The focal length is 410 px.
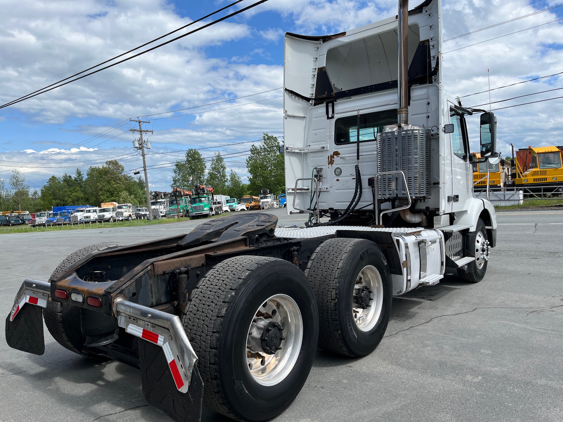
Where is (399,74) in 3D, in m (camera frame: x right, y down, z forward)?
(1.59, -1.84, 5.46)

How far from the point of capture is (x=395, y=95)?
595 cm

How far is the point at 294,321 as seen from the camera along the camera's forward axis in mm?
2996

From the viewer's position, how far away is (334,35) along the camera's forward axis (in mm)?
6434

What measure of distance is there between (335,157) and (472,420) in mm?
4424

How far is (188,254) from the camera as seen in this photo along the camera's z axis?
10.1 feet

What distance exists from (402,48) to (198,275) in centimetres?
411

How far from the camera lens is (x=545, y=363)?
337 cm

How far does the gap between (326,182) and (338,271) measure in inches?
126

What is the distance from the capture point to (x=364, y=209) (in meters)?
6.05

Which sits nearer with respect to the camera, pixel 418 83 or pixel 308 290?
pixel 308 290

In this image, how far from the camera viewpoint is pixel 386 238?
13.8 ft

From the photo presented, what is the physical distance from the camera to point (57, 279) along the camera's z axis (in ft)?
9.85

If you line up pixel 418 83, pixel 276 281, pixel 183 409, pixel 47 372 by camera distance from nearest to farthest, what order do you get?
1. pixel 183 409
2. pixel 276 281
3. pixel 47 372
4. pixel 418 83

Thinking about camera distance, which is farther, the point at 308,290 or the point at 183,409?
the point at 308,290

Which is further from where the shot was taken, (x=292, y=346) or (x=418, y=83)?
(x=418, y=83)

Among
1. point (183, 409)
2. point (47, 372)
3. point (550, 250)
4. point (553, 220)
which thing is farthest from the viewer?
point (553, 220)

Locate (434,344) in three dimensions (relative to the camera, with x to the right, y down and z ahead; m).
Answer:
(1.46, 1.28, 3.89)

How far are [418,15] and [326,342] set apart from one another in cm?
464

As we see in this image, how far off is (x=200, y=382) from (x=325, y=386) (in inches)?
53.2

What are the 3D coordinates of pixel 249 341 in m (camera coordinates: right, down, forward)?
(-0.22, 0.89, 2.79)

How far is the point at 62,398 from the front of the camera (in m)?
3.12

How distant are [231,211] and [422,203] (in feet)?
170
